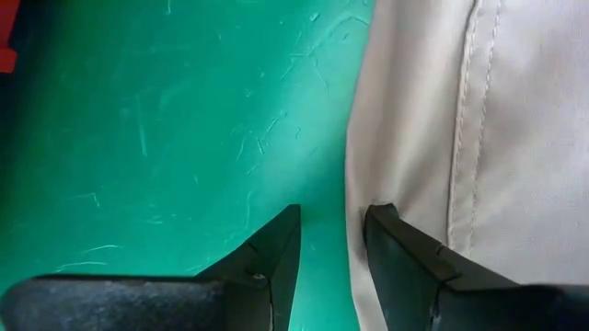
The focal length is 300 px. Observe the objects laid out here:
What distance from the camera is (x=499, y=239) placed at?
0.297 ft

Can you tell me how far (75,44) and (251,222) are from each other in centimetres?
9.8

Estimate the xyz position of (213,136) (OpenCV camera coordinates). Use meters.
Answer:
(-0.030, -0.012, 0.108)

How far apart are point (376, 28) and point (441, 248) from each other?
6.6cm

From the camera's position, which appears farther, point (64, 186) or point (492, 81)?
point (64, 186)

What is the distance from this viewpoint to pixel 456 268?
0.203ft

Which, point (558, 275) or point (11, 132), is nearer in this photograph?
point (558, 275)

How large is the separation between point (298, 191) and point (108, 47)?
9.1cm

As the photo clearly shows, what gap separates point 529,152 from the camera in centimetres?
8.6

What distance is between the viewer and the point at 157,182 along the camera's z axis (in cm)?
11.3

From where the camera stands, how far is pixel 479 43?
0.086 m

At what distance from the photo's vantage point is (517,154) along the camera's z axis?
0.087 metres

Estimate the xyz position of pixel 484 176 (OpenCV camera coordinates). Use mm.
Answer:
(57, 3, 91)

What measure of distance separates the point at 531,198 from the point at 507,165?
1.2cm

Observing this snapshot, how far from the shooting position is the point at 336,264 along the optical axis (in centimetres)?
9.8

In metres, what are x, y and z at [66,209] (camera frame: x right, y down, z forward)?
(-0.095, 0.017, 0.121)

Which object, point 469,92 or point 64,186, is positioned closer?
point 469,92

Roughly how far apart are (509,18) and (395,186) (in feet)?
0.190

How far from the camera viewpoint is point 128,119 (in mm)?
113

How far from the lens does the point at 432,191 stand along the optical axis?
9.5cm

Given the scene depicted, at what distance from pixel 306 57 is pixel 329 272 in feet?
0.234
